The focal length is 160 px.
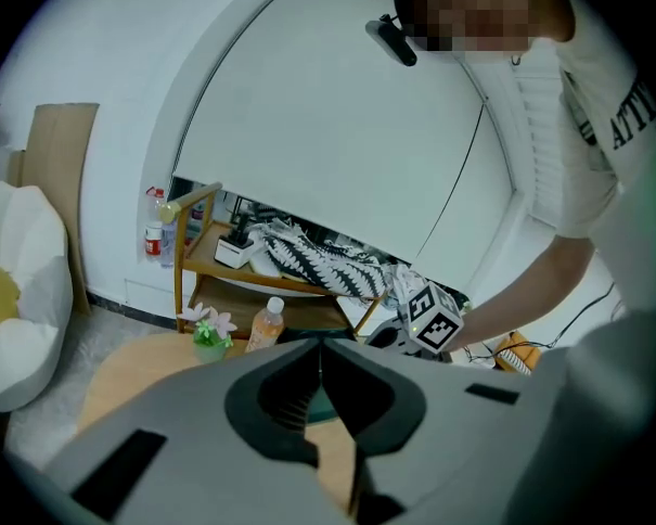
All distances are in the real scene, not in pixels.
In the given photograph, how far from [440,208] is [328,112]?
3.840 feet

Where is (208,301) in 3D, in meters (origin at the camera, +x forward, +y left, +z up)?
(0.511, 0.438, -0.145)

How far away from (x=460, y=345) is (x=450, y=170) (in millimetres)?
1440

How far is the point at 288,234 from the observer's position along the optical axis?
55.6 cm

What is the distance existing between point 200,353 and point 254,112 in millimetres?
926

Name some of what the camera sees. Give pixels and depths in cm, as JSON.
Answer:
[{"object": "small flower pot", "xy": [208, 330], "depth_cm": 28.3}]

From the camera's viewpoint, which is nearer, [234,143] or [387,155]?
[234,143]

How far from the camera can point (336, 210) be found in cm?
92.7

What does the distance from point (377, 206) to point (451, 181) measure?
31.94 inches

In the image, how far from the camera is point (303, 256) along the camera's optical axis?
0.436 m

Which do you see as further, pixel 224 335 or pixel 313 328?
pixel 313 328

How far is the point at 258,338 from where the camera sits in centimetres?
31.9

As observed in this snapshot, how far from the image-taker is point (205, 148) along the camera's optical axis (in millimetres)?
536

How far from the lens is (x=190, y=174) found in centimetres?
56.3

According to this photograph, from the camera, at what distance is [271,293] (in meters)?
0.788

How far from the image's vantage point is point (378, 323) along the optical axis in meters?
1.125

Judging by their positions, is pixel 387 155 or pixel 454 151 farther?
pixel 454 151

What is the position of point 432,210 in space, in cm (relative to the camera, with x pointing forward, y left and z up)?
(120.0, -86.4, 42.2)
